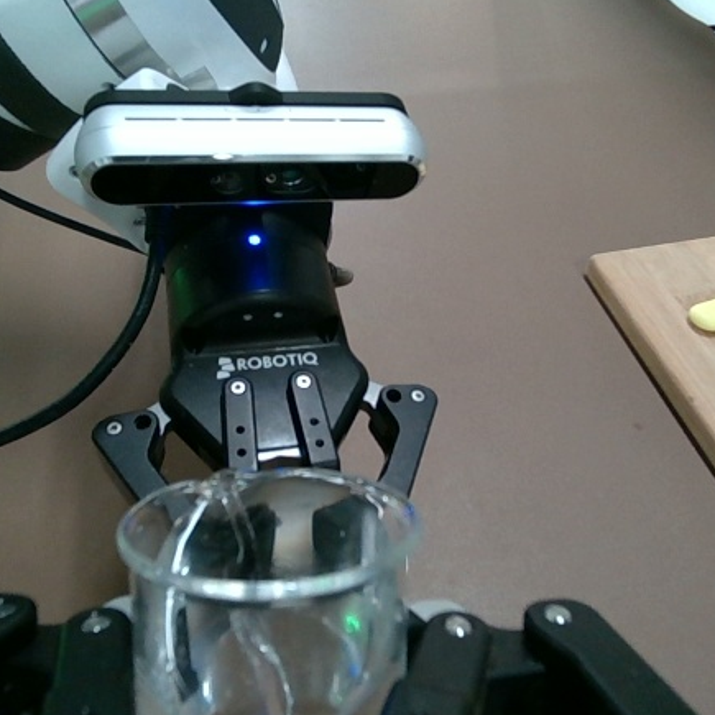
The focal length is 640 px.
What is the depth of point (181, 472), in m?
0.345
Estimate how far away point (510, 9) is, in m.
0.773
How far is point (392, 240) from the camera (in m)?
0.477
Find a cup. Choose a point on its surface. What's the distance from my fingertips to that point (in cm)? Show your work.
Where the fingertips would meet: at (297, 569), depth ≈ 16.4 cm
Cup: at (267, 607), depth ≈ 10.9 cm
Ahead = object depth − fingertip depth = 10.9 − 16.4 = -5.5 cm
Right of the fingertips ≈ -0.2 cm
Down from the fingertips ≈ -1.3 cm
Straight-line distance = √(ahead² + right² + down²) = √((-5.5)² + (-0.2)² + (-1.3)²) = 5.7 cm
